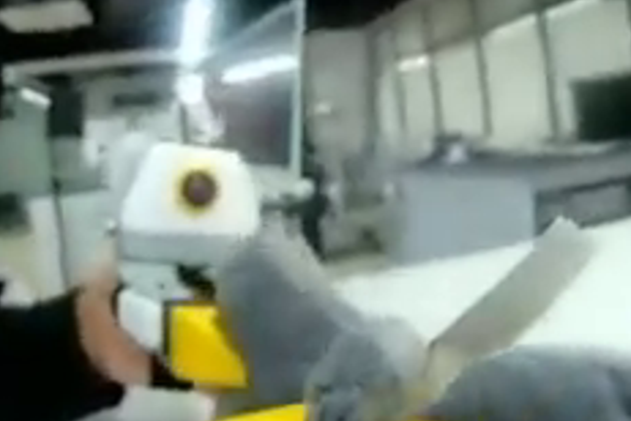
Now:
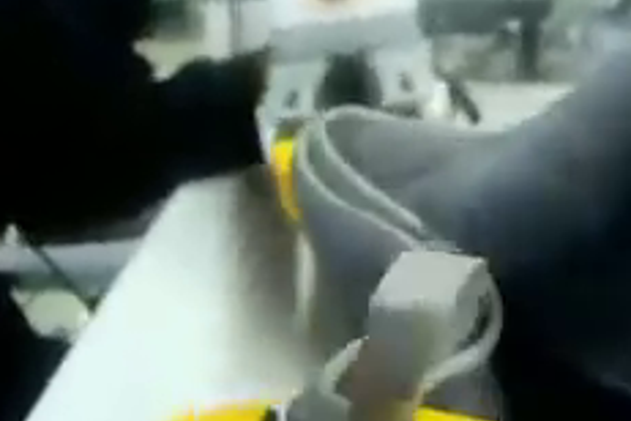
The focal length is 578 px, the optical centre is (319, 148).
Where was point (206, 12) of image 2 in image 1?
[34, 211]
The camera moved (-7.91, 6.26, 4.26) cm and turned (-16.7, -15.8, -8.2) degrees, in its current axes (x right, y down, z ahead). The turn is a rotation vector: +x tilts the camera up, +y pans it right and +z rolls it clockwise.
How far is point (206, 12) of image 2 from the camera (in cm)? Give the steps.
In image 1: (34, 211)
Lens distortion: too large to triangulate
Depth ~ 412.2 cm
